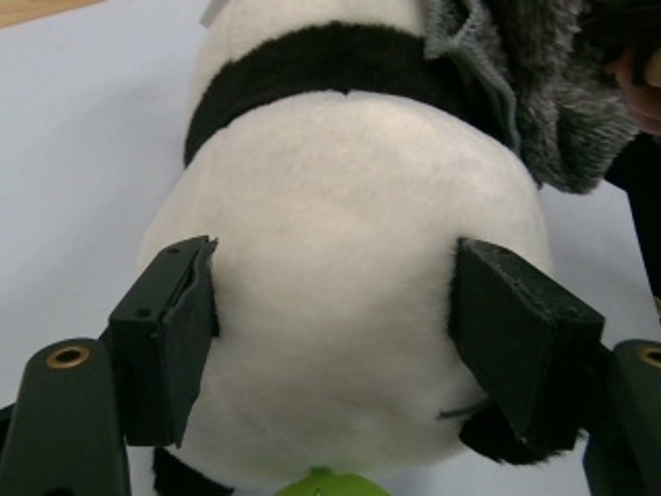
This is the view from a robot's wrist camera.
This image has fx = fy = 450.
The estimated depth of the spot at (170, 182) from the camera is 10 inches.
The camera is separated from the spot at (296, 350) by 4 inches.
The distance from the camera to the spot at (315, 129) is 5 inches.
